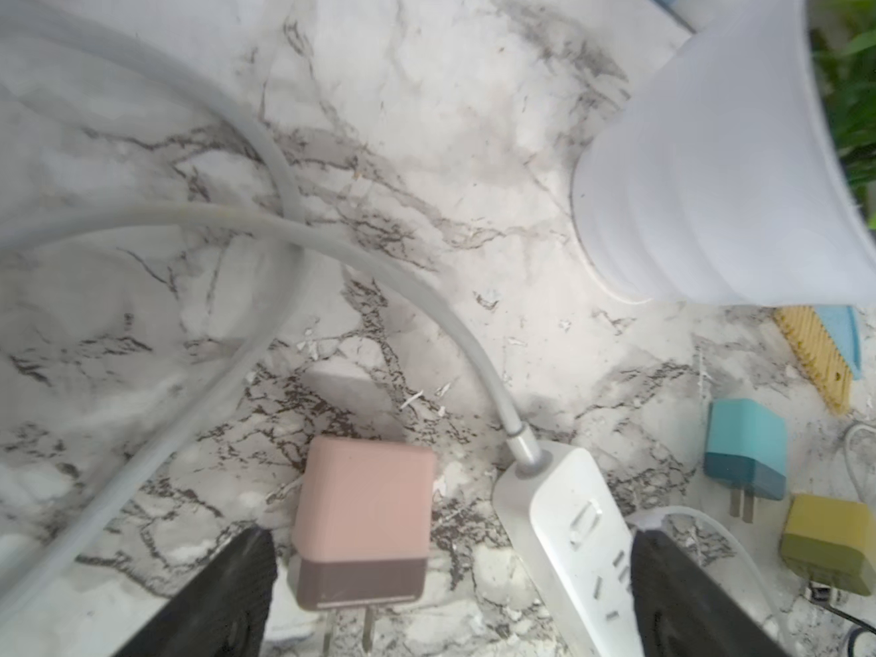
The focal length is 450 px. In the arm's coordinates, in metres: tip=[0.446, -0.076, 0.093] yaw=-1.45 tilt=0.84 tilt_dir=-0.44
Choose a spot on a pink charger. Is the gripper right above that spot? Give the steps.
Pink charger: pixel (364, 516)
Going straight down, the gripper lands at: (360, 498)
Error right in the image ≈ 0.001 m
Error up in the image ≈ -0.005 m
Image right, in the arm's axes = (cos(yaw), sin(yaw)) = (cos(-1.45), sin(-1.45)) = (0.121, -0.993)
Image up, in the arm's axes = (-sin(yaw), cos(yaw)) = (0.993, 0.121)
Move = error right × image right + error up × image up = 0.001 × (0.121, -0.993) + (-0.005) × (0.993, 0.121) = (-0.005, -0.002) m
Target = tip + move = (0.446, -0.076) + (-0.005, -0.002) = (0.441, -0.078) m
Length of the move = √((-0.005)² + (-0.002)²) = 0.005 m
Lined up (within 0.02 m)? 0.005 < 0.02, so yes
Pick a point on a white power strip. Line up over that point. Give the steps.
White power strip: pixel (571, 544)
Going straight down, the gripper lands at: (360, 498)
Error right in the image ≈ 0.089 m
Error up in the image ≈ -0.025 m
Image right, in the arm's axes = (cos(yaw), sin(yaw)) = (cos(-1.45), sin(-1.45)) = (0.121, -0.993)
Image up, in the arm's axes = (-sin(yaw), cos(yaw)) = (0.993, 0.121)
Move = error right × image right + error up × image up = 0.089 × (0.121, -0.993) + (-0.025) × (0.993, 0.121) = (-0.014, -0.091) m
Target = tip + move = (0.446, -0.076) + (-0.014, -0.091) = (0.432, -0.167) m
Length of the move = √((-0.014)² + (-0.091)²) = 0.092 m
Lined up to begin with (within 0.02 m)? 0.092 ≥ 0.02, so no
